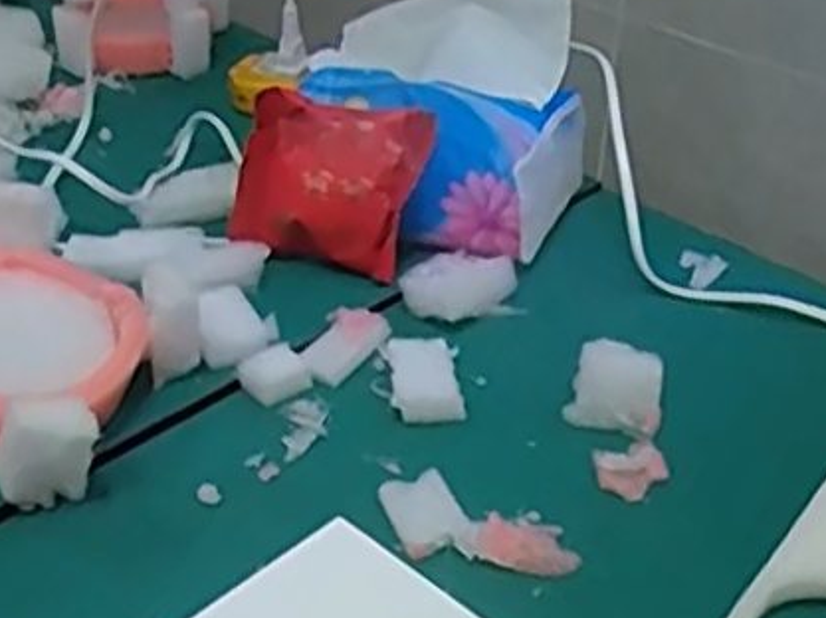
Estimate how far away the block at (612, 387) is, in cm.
53.8
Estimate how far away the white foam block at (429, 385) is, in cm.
55.5
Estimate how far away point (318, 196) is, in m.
0.612
